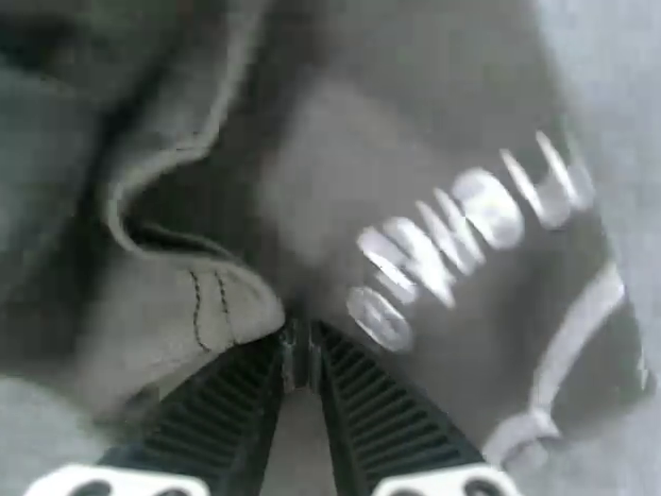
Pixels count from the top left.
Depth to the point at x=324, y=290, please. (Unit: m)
Depth: 0.134 m.

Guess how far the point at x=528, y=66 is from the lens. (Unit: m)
Depth: 0.125 m.

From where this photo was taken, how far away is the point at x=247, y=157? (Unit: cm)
It's roughly 12.5 cm from the lens.

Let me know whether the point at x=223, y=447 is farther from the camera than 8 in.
No.

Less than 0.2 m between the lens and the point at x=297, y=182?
Yes.

